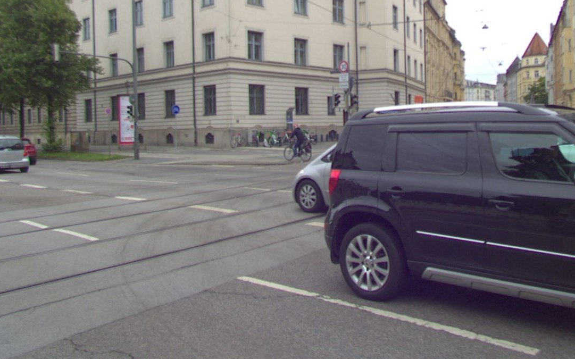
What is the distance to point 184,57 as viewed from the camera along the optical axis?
43.0 meters

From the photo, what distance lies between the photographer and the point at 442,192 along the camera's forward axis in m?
4.05

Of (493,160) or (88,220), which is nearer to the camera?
(493,160)

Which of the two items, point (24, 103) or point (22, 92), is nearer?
point (22, 92)

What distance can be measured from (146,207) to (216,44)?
2982 centimetres

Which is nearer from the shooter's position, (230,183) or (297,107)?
(230,183)

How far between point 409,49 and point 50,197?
159 feet

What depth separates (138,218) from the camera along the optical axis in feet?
34.0

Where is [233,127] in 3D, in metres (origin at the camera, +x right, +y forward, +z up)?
(-3.92, 39.48, 3.78)

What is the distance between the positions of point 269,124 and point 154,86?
37.2ft

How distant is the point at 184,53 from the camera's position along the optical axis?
141 feet

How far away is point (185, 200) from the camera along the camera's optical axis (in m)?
13.0

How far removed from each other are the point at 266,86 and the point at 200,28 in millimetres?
6709

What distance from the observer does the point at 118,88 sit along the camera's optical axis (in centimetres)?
5085

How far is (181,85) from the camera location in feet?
143

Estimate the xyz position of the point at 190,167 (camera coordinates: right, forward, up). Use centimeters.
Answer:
(-504, 2853, 66)

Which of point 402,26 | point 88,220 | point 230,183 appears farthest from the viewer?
point 402,26

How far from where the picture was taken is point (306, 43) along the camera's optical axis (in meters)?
44.6

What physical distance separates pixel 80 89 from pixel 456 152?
1565 inches

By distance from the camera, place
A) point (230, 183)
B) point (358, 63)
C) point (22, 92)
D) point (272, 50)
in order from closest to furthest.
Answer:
point (230, 183), point (22, 92), point (272, 50), point (358, 63)

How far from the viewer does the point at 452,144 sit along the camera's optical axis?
499 centimetres

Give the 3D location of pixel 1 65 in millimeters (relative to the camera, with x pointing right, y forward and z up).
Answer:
(-19048, 36539, 7502)

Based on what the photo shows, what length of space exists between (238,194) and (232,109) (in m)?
26.5
